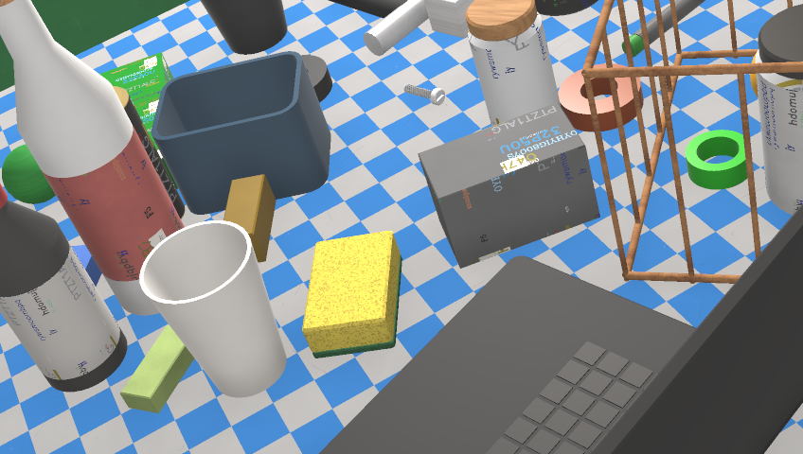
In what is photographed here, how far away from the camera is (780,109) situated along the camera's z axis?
32.48 inches

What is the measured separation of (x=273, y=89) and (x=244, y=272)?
0.309m

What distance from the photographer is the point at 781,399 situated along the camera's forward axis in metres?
0.717

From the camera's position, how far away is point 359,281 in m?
0.914

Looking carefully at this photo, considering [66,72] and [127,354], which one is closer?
[66,72]

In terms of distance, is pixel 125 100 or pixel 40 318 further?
pixel 125 100

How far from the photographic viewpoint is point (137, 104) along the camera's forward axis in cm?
117.4

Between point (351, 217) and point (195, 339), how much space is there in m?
0.218

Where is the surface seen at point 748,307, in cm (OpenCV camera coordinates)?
(15.9, 3.7, 56.2)

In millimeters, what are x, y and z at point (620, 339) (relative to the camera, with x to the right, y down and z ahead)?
(149, 76, 832)

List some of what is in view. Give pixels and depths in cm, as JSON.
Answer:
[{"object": "ball", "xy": [25, 178], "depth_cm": 112.0}, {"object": "block", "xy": [157, 374], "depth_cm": 91.6}]

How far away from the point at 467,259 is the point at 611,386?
0.178 m

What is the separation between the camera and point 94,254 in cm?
96.6

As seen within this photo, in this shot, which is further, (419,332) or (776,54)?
(419,332)

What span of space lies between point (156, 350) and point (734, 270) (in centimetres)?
43.3

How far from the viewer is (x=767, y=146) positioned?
2.840 ft

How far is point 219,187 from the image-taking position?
1059 millimetres

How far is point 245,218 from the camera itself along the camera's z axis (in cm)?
100.6
